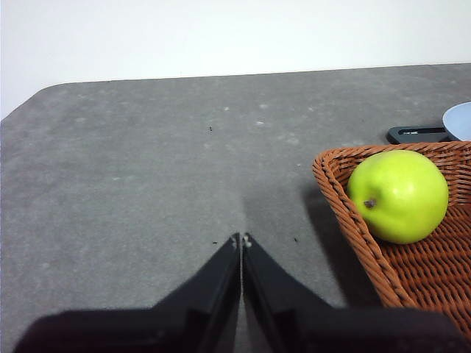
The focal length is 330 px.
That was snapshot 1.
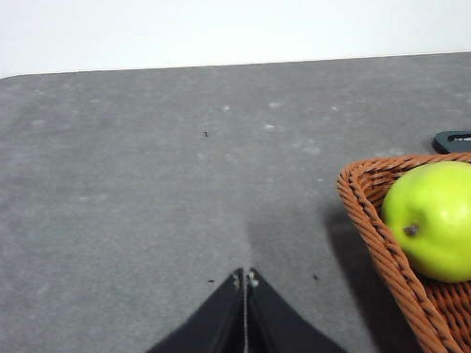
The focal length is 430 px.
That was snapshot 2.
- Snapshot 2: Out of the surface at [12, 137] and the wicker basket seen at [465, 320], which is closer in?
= wicker basket seen at [465, 320]
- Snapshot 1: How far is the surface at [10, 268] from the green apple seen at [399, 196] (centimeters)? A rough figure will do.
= 32
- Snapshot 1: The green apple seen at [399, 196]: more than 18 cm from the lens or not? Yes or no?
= Yes.
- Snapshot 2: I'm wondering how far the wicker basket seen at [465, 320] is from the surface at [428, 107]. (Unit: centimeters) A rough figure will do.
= 38
